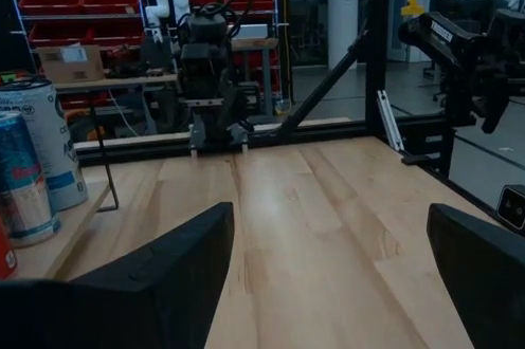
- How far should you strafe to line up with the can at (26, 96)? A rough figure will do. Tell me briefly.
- Relative to the jaws, the side-to-side position of the can at (26, 96) is 32 cm left.
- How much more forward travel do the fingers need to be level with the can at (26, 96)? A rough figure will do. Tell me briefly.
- The gripper's remaining advance to be level with the can at (26, 96) is 28 cm.
